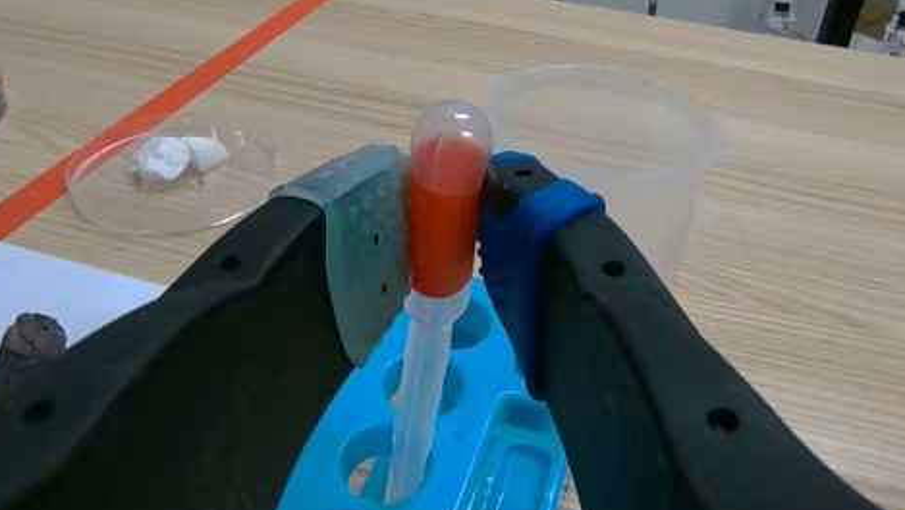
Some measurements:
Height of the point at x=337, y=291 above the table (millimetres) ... 144
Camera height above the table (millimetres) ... 213
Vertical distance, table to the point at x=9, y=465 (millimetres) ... 160
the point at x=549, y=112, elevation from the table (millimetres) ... 84
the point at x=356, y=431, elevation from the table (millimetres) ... 75
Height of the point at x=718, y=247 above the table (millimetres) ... 0
